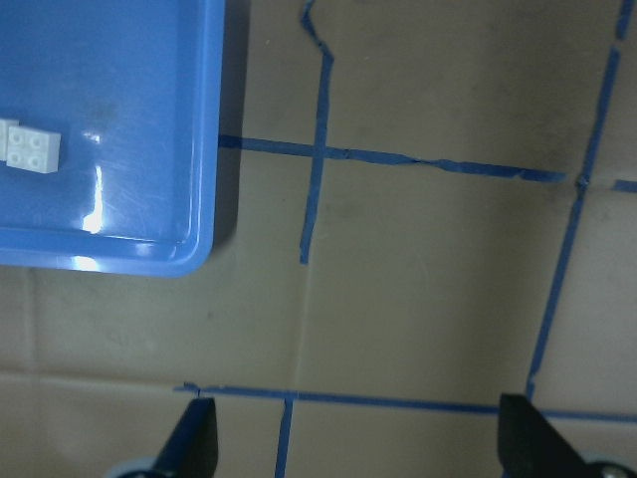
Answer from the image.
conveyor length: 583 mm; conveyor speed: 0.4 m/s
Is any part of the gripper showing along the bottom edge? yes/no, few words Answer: Yes, dark fingers at the bottom.
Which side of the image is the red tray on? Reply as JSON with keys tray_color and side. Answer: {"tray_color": "blue, not red", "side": "left"}
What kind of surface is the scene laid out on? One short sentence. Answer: It's a flat tan or brownish surface marked with strips of tape.
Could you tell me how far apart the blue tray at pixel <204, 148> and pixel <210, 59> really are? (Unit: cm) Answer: 6.7
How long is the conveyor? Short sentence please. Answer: The conveyor is 583 mm long.
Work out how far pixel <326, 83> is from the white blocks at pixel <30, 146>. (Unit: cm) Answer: 24.5
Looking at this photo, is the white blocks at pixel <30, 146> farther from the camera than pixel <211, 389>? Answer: No
